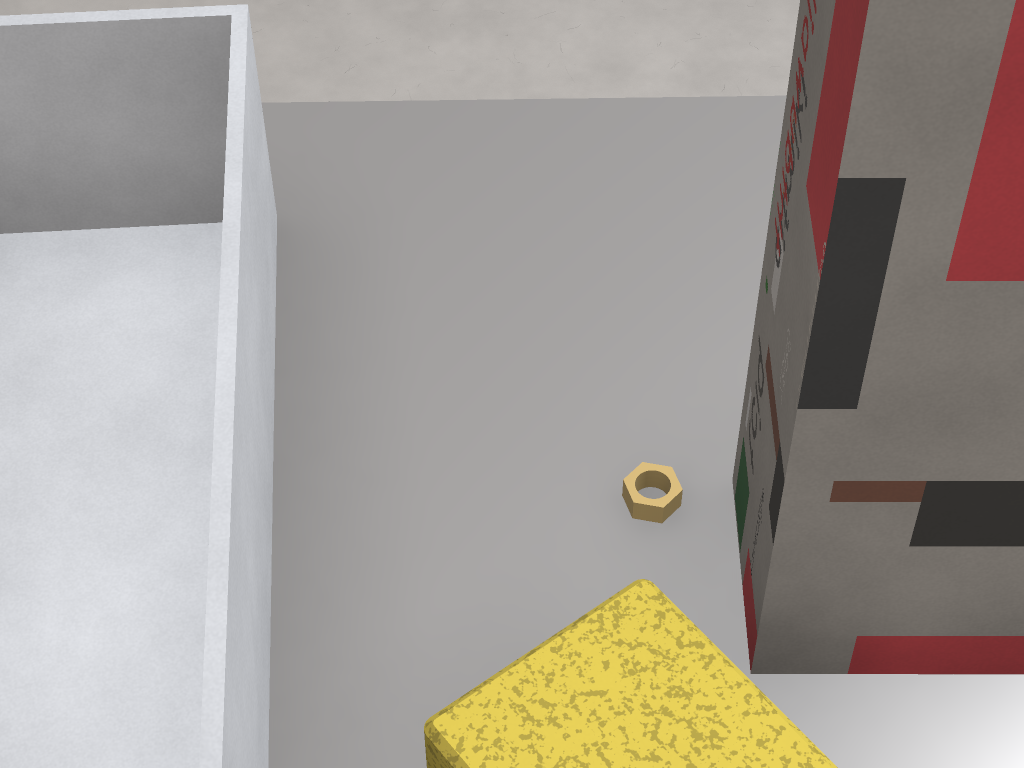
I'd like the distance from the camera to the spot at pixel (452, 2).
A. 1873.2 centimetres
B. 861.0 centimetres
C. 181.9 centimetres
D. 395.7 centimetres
C
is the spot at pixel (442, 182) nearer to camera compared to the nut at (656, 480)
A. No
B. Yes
A
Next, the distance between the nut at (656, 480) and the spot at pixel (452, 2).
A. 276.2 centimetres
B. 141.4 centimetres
B
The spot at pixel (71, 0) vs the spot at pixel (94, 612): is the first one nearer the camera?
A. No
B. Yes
A
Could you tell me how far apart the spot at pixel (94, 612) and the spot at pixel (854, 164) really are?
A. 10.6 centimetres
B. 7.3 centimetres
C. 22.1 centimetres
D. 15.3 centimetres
C
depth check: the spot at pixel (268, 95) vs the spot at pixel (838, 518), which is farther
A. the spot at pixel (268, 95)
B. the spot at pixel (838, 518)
A
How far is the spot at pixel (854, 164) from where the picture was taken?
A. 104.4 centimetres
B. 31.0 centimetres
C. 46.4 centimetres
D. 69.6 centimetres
B
